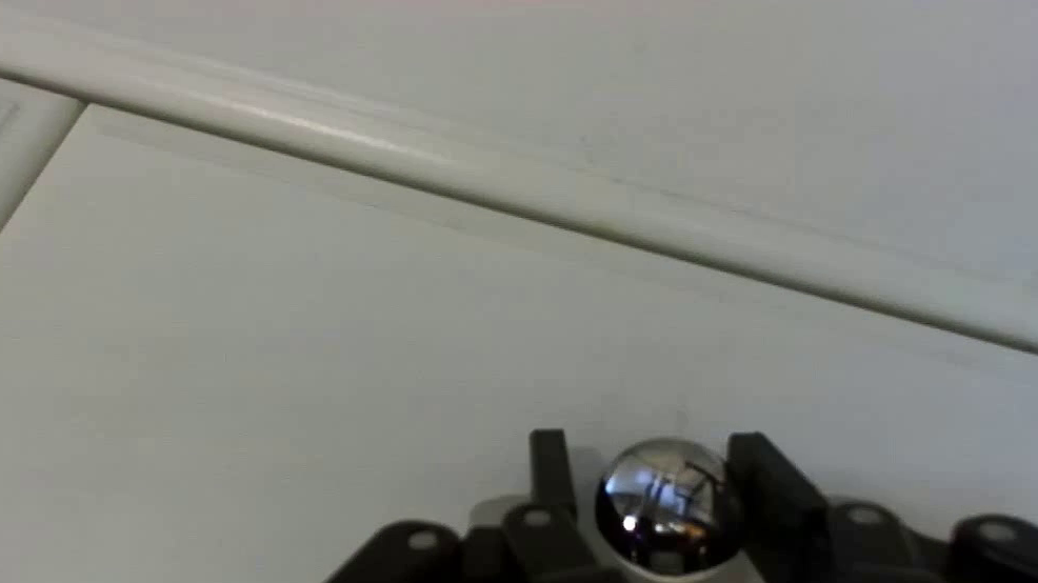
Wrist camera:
Q: Which object has the greater depth, the drawer or the round chrome knob?
A: The drawer.
Q: Does a 6cm opening suffice to grasp the round chrome knob across its width?
A: Yes.
